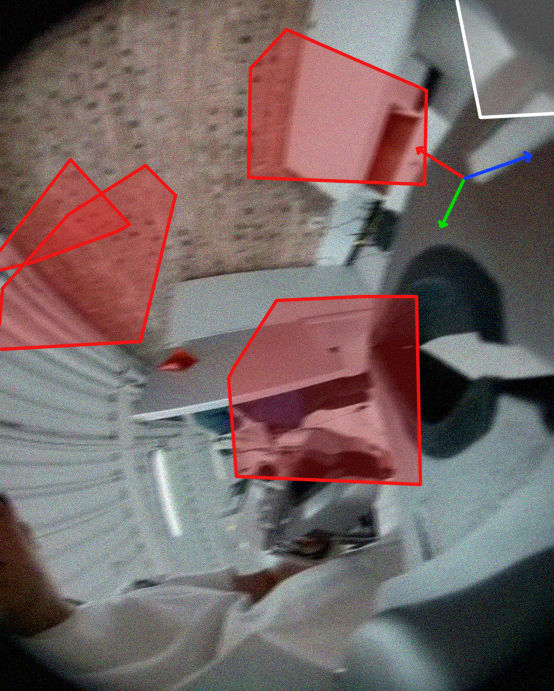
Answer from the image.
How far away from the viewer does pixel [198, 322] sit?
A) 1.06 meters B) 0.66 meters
A
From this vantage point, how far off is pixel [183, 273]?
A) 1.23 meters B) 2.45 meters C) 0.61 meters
A
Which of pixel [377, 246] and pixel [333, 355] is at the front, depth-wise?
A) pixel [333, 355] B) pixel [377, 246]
A
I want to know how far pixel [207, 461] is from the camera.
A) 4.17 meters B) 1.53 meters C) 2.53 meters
A
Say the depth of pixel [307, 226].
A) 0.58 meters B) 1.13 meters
B
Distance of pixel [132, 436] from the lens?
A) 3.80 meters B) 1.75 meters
B
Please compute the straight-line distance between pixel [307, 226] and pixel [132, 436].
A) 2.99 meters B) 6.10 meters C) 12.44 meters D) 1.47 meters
A
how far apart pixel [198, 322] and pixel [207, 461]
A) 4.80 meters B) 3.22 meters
A
